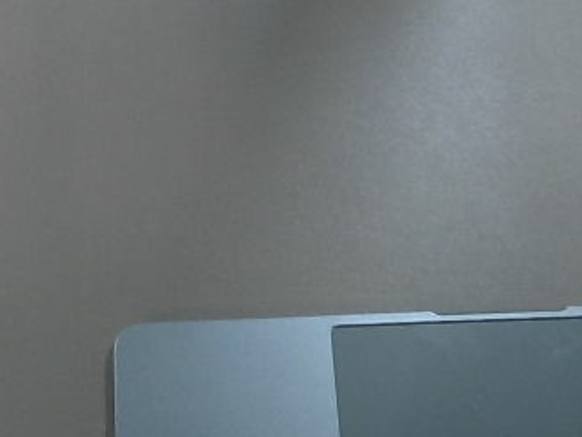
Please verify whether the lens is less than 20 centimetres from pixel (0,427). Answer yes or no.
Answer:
No
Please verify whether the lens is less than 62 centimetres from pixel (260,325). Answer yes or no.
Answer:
Yes
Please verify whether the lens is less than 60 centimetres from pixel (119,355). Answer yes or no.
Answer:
Yes
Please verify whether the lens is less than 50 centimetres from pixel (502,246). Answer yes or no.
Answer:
Yes
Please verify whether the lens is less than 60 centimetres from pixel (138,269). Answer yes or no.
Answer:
Yes
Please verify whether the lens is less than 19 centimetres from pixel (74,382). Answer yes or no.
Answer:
No
